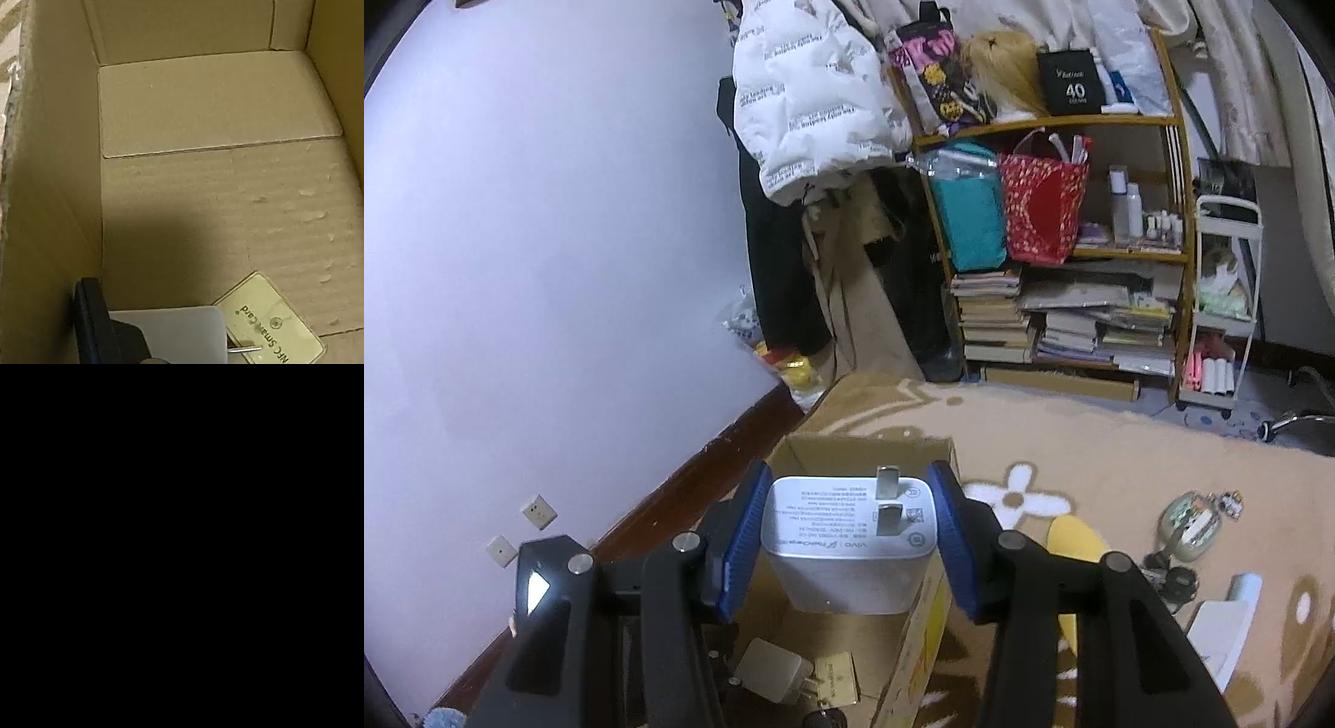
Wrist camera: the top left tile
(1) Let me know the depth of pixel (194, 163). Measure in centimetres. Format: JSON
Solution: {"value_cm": 20.8}
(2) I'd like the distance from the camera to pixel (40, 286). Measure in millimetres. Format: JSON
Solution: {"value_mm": 92}
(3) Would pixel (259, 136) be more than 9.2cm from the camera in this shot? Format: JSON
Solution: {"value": true}
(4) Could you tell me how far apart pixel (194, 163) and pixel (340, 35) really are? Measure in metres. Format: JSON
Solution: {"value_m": 0.106}
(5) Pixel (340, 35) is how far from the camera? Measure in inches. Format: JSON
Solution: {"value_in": 8.0}
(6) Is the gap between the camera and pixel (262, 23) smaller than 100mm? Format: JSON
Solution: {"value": false}
